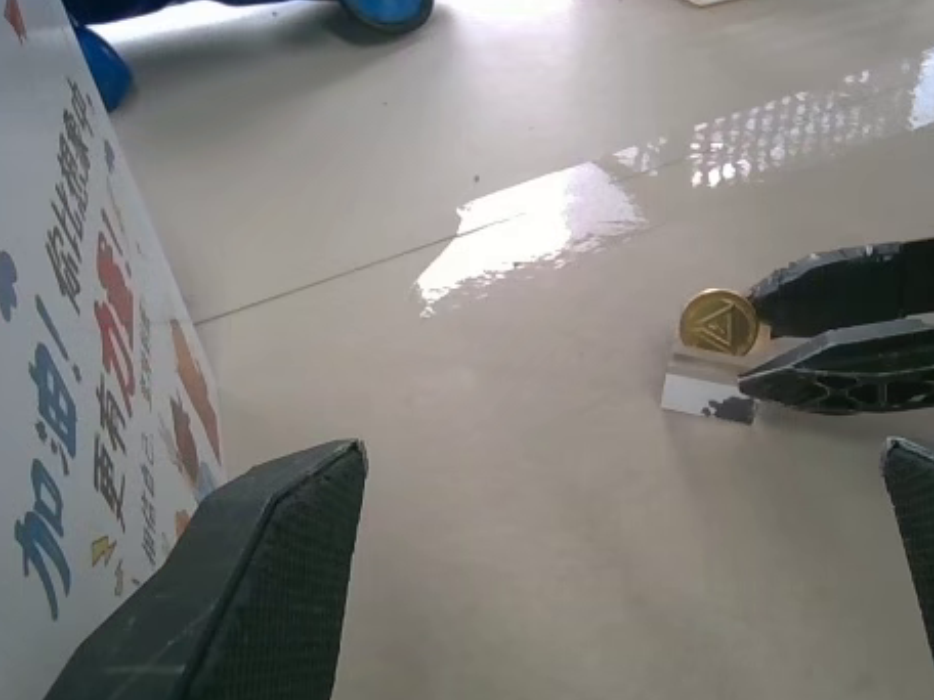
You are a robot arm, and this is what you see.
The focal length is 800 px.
- How wide should I open the fingers to get around the gold coin at pixel (717, 324), in m?
= 0.026
- Need depth of the gold coin at pixel (717, 324) from the camera. (in m)
= 0.267
